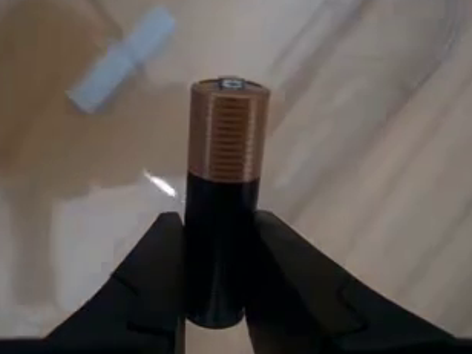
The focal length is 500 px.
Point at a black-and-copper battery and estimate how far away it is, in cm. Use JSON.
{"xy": [229, 100], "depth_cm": 8.5}
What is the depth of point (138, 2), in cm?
15.1
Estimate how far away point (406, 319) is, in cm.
6.3
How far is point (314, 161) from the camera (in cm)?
17.7
